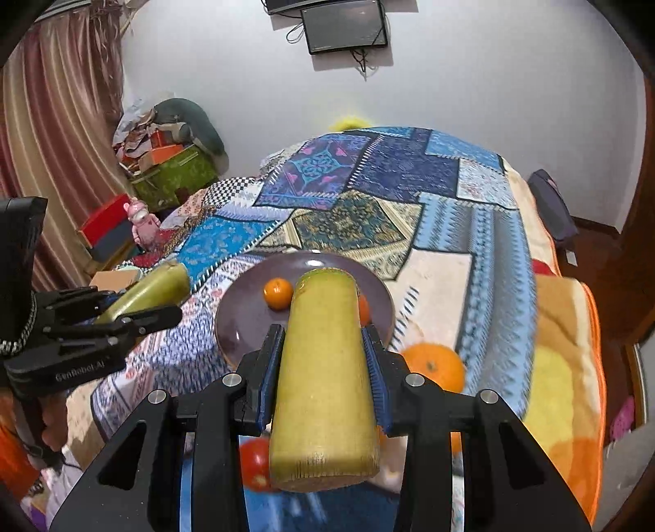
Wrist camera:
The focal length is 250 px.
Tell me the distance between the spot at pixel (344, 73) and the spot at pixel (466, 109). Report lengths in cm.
65.7 centimetres
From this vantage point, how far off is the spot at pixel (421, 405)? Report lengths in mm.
63 millimetres
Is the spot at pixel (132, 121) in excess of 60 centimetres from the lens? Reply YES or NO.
YES
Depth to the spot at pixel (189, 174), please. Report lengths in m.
1.348 metres
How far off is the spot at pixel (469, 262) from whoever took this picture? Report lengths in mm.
286 millimetres
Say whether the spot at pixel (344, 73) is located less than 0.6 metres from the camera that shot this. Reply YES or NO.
NO
